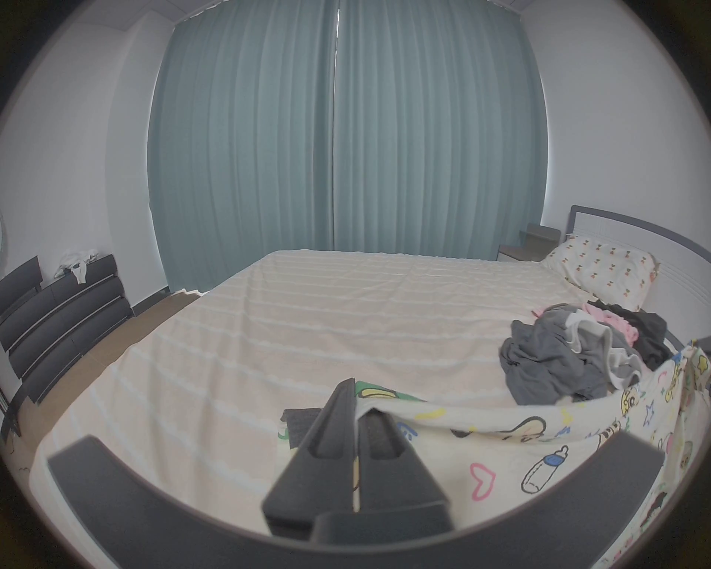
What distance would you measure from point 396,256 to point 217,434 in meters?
0.960

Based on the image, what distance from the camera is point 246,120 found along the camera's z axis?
925 mm

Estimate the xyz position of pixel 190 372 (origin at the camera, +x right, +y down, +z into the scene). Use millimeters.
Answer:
(-297, 160, 261)

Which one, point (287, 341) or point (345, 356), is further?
point (287, 341)

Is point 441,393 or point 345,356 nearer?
point 441,393

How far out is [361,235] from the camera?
48.34 inches

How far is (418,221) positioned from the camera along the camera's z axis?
1176mm

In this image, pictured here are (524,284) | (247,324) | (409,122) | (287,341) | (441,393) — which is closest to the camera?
(441,393)

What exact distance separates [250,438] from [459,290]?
0.665 m

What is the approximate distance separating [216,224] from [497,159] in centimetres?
208.2

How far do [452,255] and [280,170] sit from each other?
1.294 metres

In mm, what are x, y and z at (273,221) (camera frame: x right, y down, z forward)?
(-542, -418, 1195)

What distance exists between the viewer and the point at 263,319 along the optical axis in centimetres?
43.6

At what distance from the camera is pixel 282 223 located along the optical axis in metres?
1.198

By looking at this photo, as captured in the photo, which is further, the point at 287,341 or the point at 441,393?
the point at 287,341

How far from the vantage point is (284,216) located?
1.179 meters

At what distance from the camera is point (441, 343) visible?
1.199 feet

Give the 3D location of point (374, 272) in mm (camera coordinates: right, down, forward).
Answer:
(76, -46, 754)

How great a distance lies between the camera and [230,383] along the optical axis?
258mm

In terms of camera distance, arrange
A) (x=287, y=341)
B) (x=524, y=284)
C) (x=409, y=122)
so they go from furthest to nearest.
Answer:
(x=409, y=122) → (x=524, y=284) → (x=287, y=341)

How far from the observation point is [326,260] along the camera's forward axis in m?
0.899

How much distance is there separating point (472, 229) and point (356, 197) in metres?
0.831

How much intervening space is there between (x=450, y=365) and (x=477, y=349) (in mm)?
86
